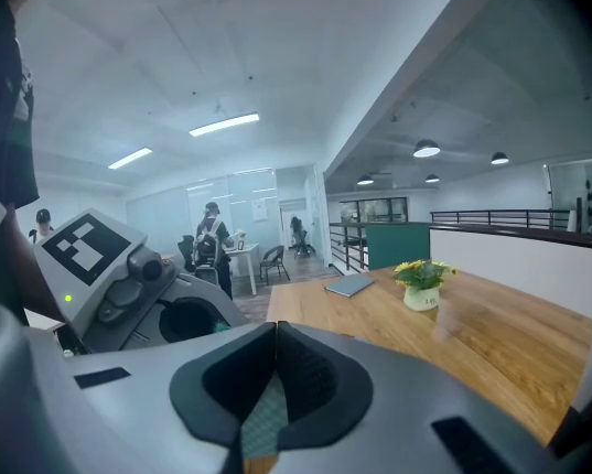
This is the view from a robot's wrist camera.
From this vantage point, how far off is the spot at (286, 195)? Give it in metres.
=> Approximately 4.300 m.
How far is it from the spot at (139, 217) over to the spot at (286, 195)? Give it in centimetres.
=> 384.0 cm or so.
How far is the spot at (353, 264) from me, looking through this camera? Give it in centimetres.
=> Close to 326.4 cm.
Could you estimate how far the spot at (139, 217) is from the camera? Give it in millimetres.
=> Maybe 3097 mm.
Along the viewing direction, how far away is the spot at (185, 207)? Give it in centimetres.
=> 327.3 cm from the camera.
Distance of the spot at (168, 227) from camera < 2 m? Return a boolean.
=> False
